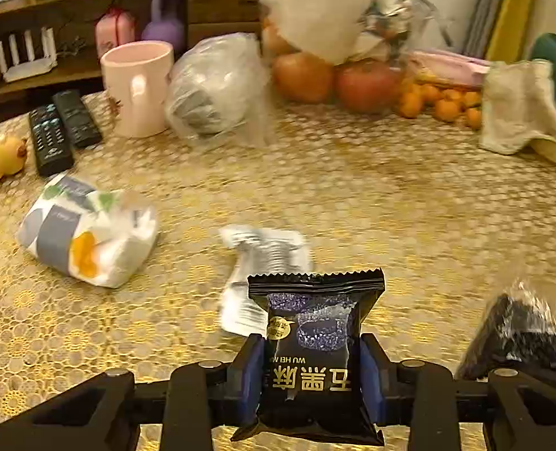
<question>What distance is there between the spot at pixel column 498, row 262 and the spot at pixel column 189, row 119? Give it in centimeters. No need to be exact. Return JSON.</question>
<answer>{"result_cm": 33}</answer>
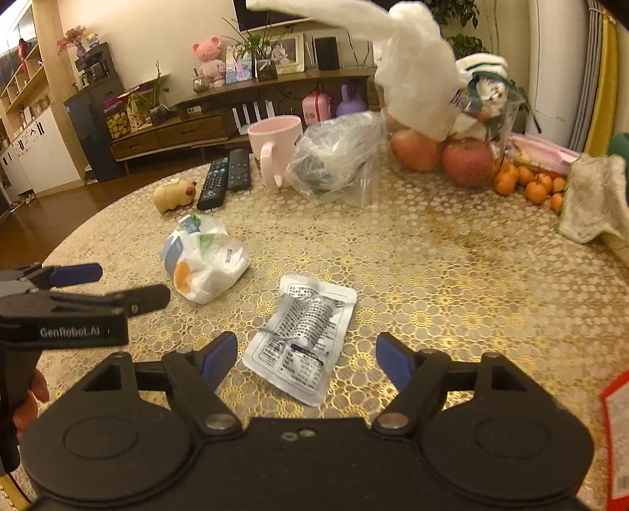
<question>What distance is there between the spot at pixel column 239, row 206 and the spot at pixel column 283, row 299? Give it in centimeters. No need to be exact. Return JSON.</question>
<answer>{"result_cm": 22}</answer>
